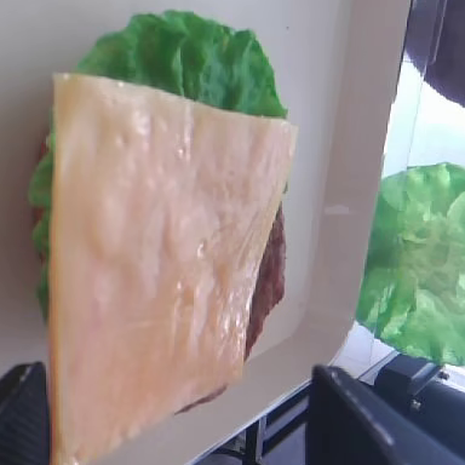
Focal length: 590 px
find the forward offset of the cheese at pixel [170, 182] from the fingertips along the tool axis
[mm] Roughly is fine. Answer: 31 millimeters
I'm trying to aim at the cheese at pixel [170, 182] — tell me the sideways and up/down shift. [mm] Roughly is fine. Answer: 2 millimeters to the left, 35 millimeters up
